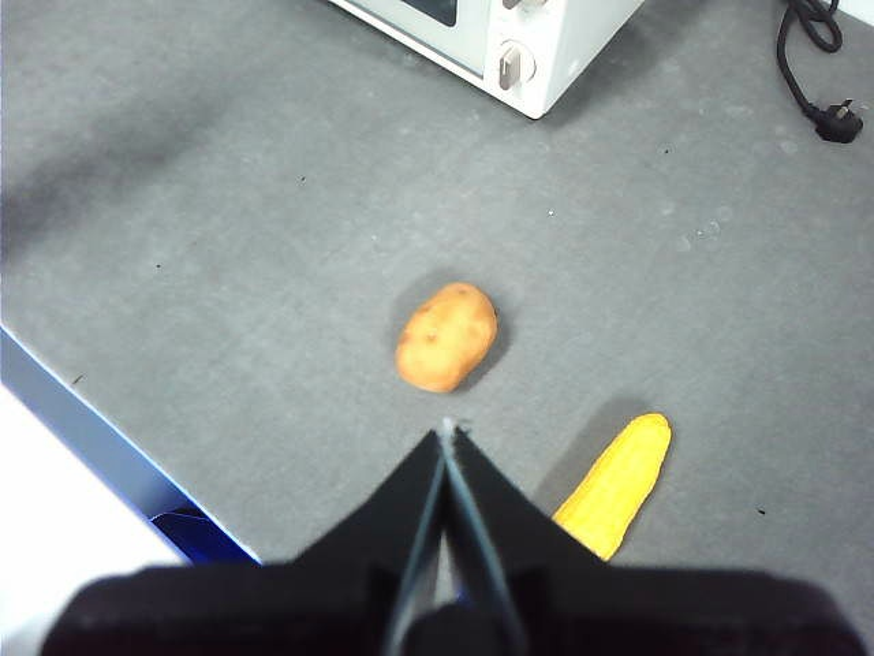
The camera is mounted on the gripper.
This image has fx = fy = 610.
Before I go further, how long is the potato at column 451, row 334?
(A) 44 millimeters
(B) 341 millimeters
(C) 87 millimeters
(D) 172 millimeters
C
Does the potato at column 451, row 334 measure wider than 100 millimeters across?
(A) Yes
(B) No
B
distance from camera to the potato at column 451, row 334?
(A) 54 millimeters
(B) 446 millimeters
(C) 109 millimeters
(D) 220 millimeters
B
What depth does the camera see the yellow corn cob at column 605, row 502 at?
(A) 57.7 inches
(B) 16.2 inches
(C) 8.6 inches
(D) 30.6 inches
B
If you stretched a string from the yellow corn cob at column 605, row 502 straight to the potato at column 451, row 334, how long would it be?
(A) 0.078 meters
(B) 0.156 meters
B
